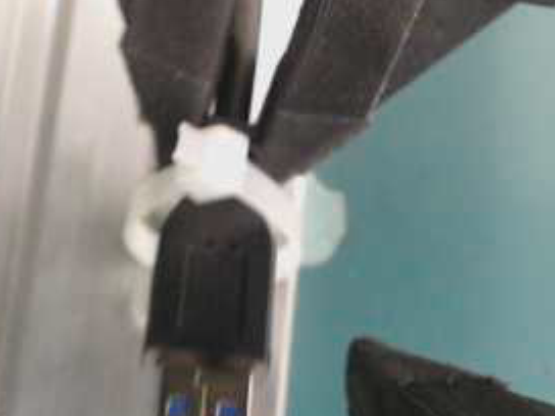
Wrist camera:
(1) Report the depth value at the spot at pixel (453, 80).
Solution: Roughly 250 mm from the viewpoint.
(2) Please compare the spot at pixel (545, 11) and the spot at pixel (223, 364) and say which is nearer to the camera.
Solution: Pretty sure it's the spot at pixel (223, 364).
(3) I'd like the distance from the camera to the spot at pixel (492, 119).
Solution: Approximately 248 mm.
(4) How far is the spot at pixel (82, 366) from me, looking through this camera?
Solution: It's roughly 199 mm from the lens.
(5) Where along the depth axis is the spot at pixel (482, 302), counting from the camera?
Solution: About 234 mm from the camera.
